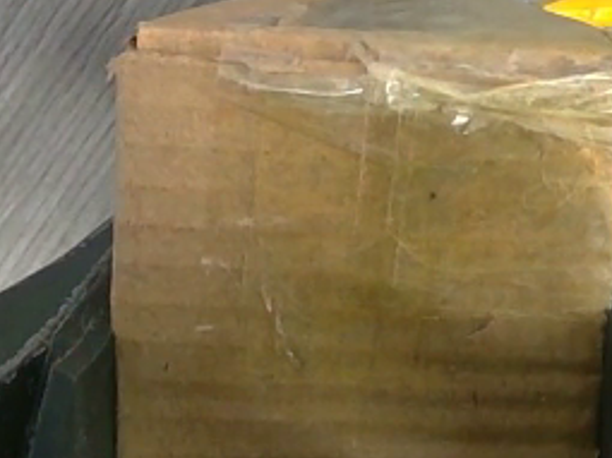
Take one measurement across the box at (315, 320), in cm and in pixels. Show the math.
Actual size ≈ 5.0 cm
Opposite edges: (114, 320), (603, 320)
Size in the image = 603 - 114 = 489 px
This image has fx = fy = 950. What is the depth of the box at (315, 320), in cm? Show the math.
Depth = focal length · actual size / size in the image = 950 · 5.0 / 489 = 9.7 cm
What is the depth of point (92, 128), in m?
0.253
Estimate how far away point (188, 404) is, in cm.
9.6
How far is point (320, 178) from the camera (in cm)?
9.4
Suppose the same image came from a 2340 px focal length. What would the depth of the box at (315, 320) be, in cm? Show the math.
Depth = focal length · actual size / size in the image = 2340 · 5.0 / 489 = 23.9 cm
